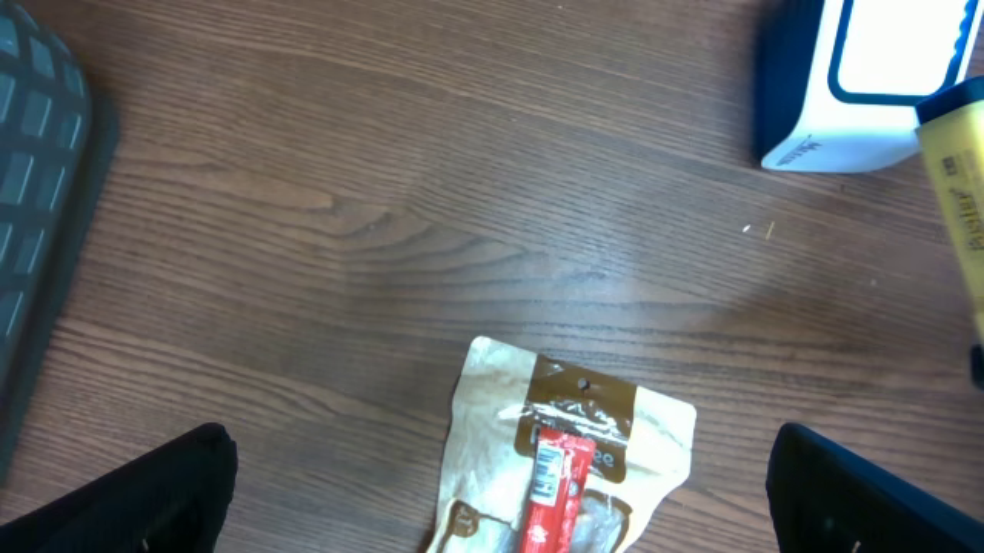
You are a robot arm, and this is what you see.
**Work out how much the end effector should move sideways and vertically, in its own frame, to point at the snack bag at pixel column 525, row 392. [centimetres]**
You'd move 1.9 centimetres right and 13.3 centimetres down.

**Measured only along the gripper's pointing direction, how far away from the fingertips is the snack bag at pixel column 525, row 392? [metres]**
Approximately 0.183 metres.

